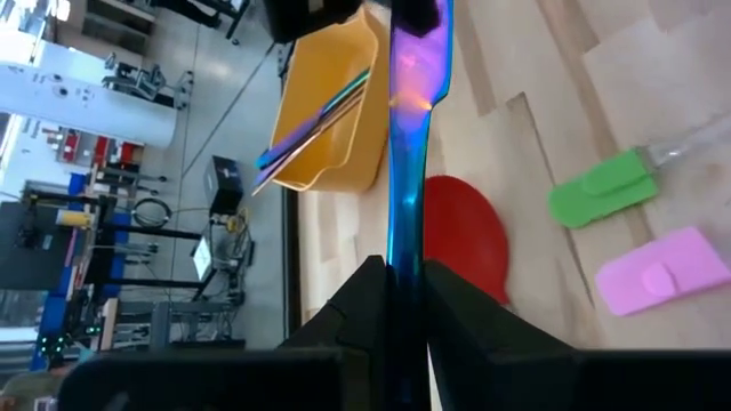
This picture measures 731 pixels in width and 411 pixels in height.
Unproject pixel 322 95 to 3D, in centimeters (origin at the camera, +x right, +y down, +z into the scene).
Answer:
(-6.1, -15.0, 48.9)

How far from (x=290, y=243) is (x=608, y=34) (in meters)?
0.43

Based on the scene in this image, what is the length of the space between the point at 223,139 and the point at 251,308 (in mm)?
1950

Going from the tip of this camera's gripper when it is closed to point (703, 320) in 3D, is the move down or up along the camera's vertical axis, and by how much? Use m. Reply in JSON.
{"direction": "down", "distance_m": 0.038}

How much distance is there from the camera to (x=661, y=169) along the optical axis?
0.697 feet

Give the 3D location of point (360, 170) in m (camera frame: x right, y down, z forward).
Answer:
(-0.009, -0.041, 0.396)

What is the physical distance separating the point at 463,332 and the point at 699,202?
0.682 ft

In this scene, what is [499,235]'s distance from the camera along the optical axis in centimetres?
28.2

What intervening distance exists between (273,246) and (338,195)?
7.221 ft

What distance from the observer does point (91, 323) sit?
2555 millimetres

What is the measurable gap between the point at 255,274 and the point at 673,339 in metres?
2.75

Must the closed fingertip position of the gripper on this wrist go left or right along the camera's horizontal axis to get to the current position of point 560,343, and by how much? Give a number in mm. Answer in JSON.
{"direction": "right", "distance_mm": 22}

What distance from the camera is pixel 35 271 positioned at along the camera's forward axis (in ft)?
7.83

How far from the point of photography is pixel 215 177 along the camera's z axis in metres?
3.24

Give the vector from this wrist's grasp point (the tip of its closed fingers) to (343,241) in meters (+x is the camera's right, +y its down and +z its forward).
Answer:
(-0.041, 0.021, 0.343)

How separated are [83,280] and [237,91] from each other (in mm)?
2161

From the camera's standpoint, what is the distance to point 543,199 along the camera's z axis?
26.6 cm

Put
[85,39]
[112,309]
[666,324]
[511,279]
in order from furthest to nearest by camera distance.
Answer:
1. [85,39]
2. [112,309]
3. [511,279]
4. [666,324]

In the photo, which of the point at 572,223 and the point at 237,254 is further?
the point at 237,254

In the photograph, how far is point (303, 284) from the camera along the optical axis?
1.665 feet

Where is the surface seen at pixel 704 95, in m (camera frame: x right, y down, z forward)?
(0.187, -0.063, 0.204)

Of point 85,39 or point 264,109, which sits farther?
point 85,39

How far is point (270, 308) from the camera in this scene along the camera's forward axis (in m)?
2.44

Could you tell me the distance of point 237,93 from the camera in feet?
12.25

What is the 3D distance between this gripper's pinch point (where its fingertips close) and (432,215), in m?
0.18

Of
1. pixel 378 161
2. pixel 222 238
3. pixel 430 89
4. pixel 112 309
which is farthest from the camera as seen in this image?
pixel 222 238

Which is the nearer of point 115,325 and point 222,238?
point 115,325
